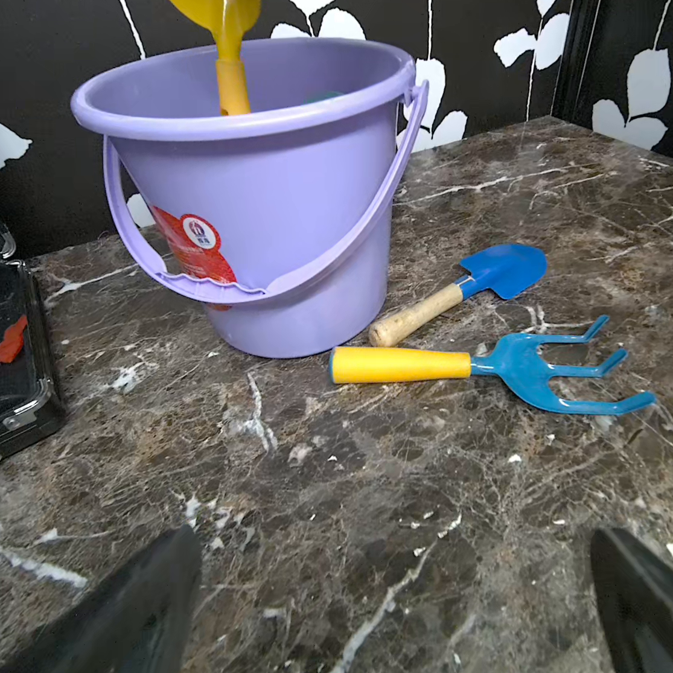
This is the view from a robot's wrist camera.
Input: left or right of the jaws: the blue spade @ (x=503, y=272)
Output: Right
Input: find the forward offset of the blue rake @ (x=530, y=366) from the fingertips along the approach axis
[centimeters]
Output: 18.9 centimeters
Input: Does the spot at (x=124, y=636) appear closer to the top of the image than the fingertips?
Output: No
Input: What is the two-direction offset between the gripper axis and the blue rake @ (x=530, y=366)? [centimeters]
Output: Right 10.2 centimeters / down 7.8 centimeters
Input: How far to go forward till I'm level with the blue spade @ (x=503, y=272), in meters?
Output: 0.295 meters
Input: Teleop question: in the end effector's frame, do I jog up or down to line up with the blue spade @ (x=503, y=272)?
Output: Down
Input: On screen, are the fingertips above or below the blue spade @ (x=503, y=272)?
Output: Below
